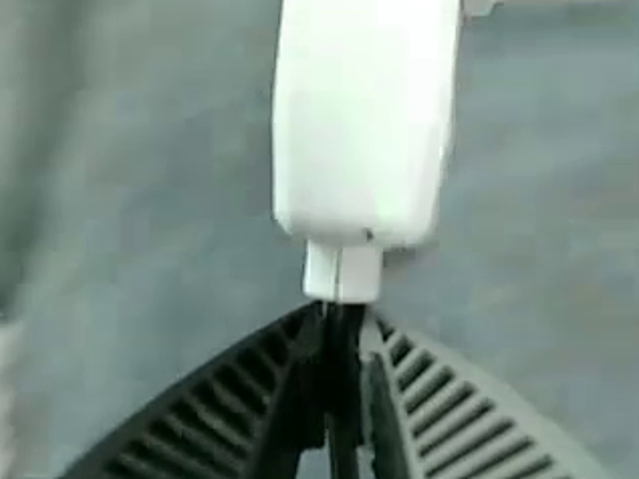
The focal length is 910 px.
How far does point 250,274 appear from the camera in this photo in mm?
204

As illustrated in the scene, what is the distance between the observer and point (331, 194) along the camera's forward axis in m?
0.11

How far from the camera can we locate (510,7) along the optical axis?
0.16 m

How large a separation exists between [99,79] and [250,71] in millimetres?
49

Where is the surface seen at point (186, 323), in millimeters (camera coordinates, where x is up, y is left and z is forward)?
(-20, 31, 218)

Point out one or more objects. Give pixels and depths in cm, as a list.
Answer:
- white socket block (365, 39): 10.9 cm

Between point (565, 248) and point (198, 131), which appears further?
point (198, 131)

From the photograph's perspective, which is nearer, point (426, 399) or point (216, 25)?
point (426, 399)

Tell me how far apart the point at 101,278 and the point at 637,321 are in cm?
13.6

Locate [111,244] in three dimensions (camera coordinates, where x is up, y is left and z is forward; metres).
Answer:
(-0.001, 0.052, 0.230)

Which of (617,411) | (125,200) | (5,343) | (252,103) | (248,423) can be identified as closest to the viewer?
(248,423)

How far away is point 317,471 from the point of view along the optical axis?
0.20 metres

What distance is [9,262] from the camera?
0.26m

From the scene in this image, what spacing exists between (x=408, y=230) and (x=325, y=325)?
0.074 feet

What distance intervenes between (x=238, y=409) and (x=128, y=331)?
129 millimetres

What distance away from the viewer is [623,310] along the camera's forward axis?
15.4 cm

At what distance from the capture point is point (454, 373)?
0.360 feet

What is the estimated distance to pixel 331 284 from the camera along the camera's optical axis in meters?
0.12
